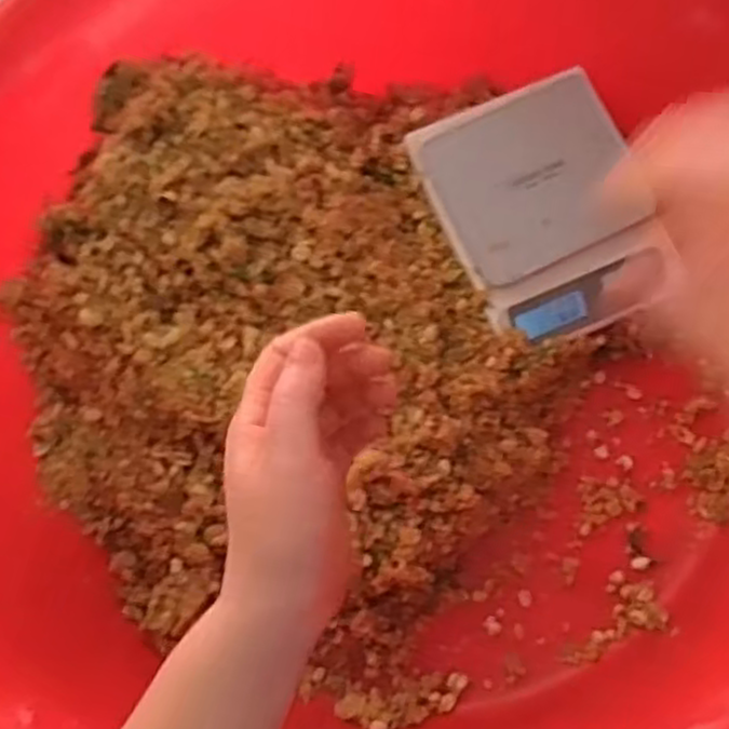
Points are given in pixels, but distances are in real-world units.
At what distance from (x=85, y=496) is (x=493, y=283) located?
12.51 inches

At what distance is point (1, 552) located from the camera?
0.483 meters

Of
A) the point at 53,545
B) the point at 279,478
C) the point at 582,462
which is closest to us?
the point at 279,478

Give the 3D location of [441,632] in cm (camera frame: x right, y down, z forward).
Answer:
(5.6, 19.5, 57.3)

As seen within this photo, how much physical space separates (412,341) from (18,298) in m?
0.262

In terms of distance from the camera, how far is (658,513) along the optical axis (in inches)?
23.10

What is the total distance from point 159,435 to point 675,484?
1.232 feet

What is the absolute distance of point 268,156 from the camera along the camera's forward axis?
0.595 metres

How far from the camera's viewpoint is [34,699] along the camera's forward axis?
42.2cm

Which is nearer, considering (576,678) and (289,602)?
(289,602)

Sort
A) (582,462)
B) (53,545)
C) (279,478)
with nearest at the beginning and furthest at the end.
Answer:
(279,478) < (53,545) < (582,462)

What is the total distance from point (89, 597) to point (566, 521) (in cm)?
33.1

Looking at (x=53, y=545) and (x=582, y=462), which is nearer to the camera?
(x=53, y=545)

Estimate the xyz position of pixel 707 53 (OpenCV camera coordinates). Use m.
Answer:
(0.250, -0.224, 0.584)

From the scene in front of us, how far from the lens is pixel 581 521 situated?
0.585m

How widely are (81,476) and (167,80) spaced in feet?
0.906

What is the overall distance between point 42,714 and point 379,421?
227mm

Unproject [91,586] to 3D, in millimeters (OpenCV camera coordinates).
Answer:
(-174, 145, 531)

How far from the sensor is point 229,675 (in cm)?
35.4

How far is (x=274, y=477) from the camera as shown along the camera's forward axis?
0.337 metres

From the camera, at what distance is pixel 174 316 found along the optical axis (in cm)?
56.5

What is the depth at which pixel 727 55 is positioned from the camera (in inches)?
22.63

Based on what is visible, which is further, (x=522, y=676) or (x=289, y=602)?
(x=522, y=676)
